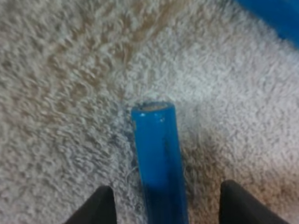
Given 0.066 metres, is the surface at (291, 132) nearer the camera than that? -> No.
How far into the scene is the surface at (64, 106), counting from the camera? Measure in m. -> 0.122 metres.
Find the real distance, not the image one, between the blue cylinder seen at (159, 159) and the surface at (105, 158). Measure in m. -> 0.030 metres.
Depth to the blue cylinder seen at (159, 159), please. Measure in m. -> 0.111 metres.
Estimate the distance that separates the surface at (282, 102) and the surface at (291, 132). Measure in m. -> 0.015 metres.
What's the 3D distance the surface at (189, 87) to the surface at (64, 106)? Measure in m. -> 0.054 metres.
How far does the camera sit from the surface at (282, 102)? Measure in m. -> 0.123 metres.
